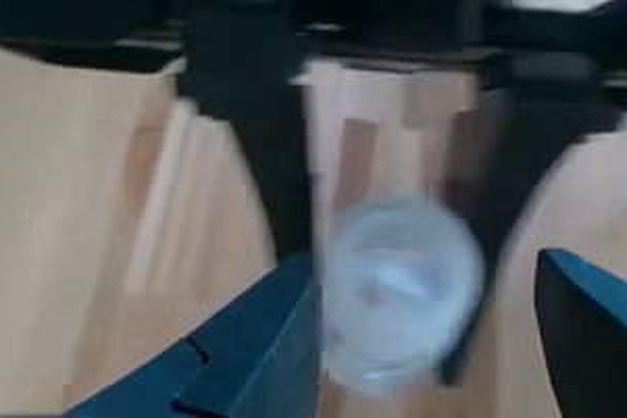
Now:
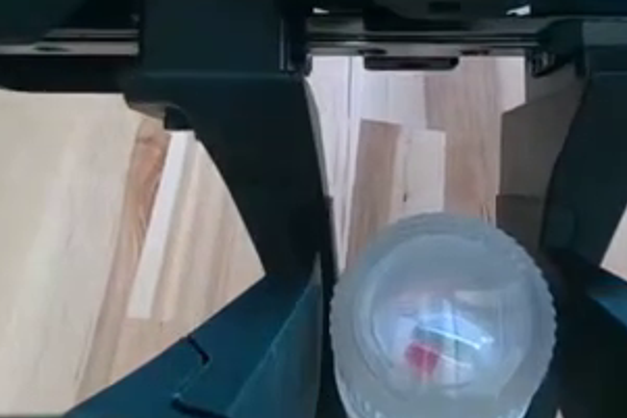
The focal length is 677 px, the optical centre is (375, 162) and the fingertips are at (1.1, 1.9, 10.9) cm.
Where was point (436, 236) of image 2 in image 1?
[398, 214]
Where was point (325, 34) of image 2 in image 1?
[325, 48]
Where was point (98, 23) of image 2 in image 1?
[149, 27]
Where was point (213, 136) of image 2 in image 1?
[239, 119]
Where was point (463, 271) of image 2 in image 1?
[419, 244]
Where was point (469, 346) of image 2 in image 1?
[415, 298]
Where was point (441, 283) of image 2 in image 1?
[399, 251]
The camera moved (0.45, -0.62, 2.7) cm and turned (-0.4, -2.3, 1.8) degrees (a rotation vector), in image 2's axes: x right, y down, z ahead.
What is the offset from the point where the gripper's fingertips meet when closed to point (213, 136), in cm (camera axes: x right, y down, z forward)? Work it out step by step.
In image 1: (239, 119)
Lens distortion: small
With the camera's turn undone = (239, 119) rotated by (0.4, 2.3, -1.8) degrees = (266, 118)
Shift in x = 266 - 213 = 53 px
Pixels from centre = 266 - 375 = -109 px
Depth = (focal length * move right - pixels from centre * move ahead) / shift = (677 * 0.45 - (-109) * 2.7) / 53 = (304.65 - (-294.3)) / 53 = 598.95 / 53 = 11.3 cm
Right of the camera = (x - centre x) * depth / focal length = (213 - 375) * 11.3 / 677 = -2.7 cm
Down from the camera = (y - centre y) * depth / focal length = (136 - 162) * 11.3 / 677 = -0.4 cm
Offset = (right, down, depth) - fingertips = (-2.7, -0.4, 11.3) - (1.1, 1.9, 10.9) = (-3.8, -2.3, 0.4) cm
Between the fingers? no
